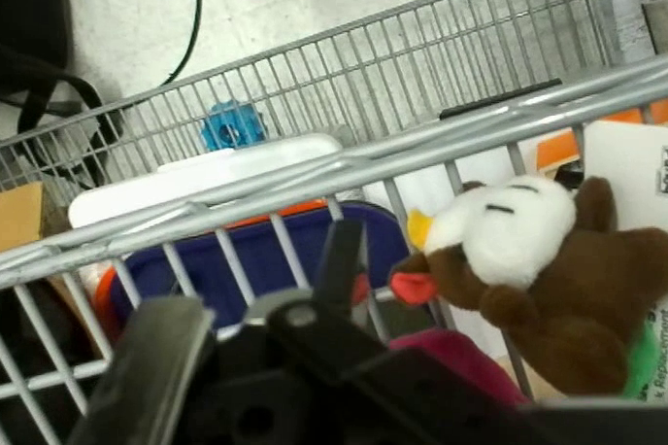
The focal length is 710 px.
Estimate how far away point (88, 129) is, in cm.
100.8
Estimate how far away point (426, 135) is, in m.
0.240
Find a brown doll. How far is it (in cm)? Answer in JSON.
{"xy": [525, 258], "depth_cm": 19.6}
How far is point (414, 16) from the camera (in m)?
0.895
